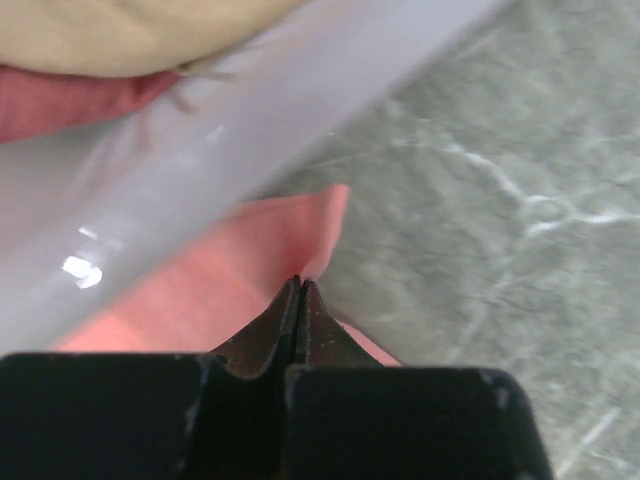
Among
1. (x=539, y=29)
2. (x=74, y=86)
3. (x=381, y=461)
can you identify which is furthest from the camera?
(x=539, y=29)

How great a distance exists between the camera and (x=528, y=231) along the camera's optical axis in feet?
0.653

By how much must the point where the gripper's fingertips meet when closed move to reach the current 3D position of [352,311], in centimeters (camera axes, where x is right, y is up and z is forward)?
(2.2, -1.5, 3.4)

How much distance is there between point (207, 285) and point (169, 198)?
0.041 meters

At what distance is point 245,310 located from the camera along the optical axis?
0.173m

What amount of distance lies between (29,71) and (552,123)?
0.690ft

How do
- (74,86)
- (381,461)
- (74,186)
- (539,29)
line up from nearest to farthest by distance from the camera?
1. (381,461)
2. (74,86)
3. (74,186)
4. (539,29)

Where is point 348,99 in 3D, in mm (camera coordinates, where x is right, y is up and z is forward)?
(13, 60, 164)

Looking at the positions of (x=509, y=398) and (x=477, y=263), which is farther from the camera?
(x=477, y=263)

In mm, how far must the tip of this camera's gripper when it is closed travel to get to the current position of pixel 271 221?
36

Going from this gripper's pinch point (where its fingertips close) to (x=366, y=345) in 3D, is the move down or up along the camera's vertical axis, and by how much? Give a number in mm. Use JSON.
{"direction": "down", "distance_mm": 32}

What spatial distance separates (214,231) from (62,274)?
6.0cm

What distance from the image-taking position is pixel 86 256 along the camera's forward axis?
0.151 meters

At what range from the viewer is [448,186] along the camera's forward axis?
18.3cm

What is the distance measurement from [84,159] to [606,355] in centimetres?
28.9

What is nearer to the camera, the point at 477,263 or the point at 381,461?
the point at 381,461

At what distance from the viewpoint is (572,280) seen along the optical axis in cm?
21.3

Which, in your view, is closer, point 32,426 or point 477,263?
point 32,426

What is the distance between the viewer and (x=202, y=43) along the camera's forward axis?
0.323 ft

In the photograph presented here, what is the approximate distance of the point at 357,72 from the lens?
6.38 inches

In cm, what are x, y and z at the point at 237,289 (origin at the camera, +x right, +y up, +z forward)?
(-3.6, -2.1, 17.2)

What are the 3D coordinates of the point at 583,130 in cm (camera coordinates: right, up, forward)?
(13.3, 5.6, 19.5)

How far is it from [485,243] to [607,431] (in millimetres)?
162

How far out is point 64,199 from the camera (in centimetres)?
14.4

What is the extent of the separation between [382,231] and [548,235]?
3.69 inches

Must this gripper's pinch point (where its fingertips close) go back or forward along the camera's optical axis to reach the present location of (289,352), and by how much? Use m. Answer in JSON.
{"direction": "back", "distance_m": 0.066}

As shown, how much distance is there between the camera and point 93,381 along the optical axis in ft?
0.107
